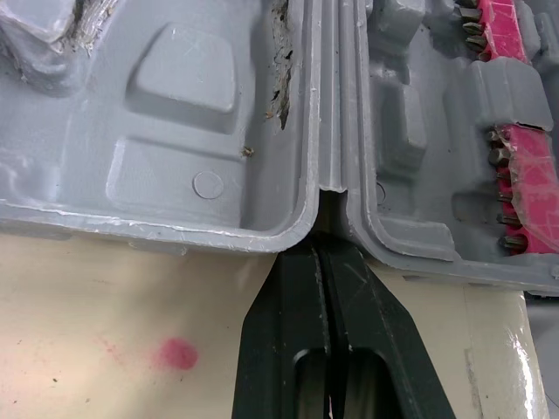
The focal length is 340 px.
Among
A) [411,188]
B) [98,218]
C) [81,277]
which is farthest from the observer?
[411,188]

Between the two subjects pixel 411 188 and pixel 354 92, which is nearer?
pixel 354 92

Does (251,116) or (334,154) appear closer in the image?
(334,154)

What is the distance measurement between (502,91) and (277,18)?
0.279 ft

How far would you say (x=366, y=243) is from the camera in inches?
3.13

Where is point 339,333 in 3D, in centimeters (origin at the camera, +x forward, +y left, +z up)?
(5.9, -1.0, -2.1)

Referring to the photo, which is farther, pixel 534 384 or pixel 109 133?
pixel 534 384

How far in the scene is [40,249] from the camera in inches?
3.32

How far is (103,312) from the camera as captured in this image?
0.290 feet

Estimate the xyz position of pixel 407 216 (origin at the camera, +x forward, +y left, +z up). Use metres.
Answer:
(0.114, -0.041, -0.002)

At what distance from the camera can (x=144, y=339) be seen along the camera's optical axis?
0.09 metres

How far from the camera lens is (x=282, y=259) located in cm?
7.4

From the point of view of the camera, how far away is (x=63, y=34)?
8.0 cm

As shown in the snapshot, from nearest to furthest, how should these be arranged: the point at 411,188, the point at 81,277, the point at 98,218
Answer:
the point at 98,218 < the point at 81,277 < the point at 411,188

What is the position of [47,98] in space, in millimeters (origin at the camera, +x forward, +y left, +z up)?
(88, 61, 29)

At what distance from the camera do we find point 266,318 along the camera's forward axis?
0.06 m

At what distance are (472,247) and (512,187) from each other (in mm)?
24

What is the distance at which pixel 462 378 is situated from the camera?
0.378 ft

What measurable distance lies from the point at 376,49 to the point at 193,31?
0.223 ft

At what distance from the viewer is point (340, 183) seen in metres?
0.08

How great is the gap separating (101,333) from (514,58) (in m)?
0.17
